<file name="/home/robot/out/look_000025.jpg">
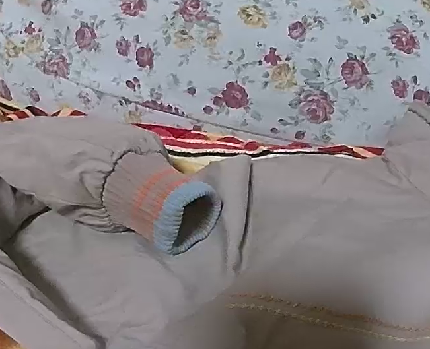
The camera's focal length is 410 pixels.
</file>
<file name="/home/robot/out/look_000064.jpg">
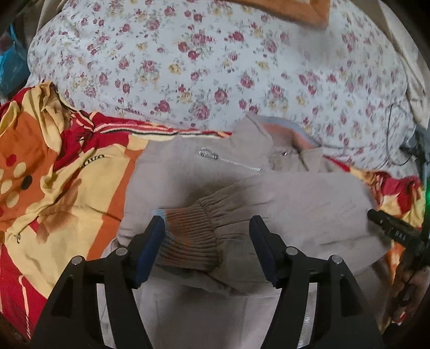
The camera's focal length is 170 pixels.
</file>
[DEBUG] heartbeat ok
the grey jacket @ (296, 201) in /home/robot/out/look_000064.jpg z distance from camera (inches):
7.3
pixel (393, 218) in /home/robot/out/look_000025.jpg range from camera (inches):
9.9
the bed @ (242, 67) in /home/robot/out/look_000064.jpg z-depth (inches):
10.5
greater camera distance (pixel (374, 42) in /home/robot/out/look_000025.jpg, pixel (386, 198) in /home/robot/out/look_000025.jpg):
pixel (374, 42) in /home/robot/out/look_000025.jpg
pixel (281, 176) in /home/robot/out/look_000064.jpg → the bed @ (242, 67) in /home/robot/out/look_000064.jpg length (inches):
8.8
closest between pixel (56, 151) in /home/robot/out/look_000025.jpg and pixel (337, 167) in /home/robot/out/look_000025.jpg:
pixel (56, 151) in /home/robot/out/look_000025.jpg
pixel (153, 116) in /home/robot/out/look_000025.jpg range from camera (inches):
15.6
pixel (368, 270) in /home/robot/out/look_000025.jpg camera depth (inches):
8.2
